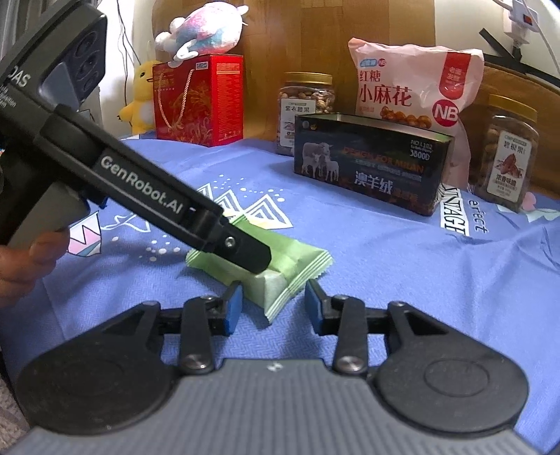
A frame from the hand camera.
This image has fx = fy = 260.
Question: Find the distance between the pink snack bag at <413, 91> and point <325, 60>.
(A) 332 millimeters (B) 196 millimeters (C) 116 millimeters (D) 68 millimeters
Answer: B

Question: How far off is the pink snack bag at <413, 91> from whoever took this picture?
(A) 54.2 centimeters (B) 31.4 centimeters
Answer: B

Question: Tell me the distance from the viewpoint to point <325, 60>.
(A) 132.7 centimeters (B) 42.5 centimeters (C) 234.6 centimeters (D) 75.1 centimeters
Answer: B

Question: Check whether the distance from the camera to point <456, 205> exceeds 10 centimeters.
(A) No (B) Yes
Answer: B

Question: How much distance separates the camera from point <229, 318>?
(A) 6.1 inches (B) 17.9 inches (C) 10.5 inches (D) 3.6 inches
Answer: D

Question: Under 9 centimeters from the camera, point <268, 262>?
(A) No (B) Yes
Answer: A

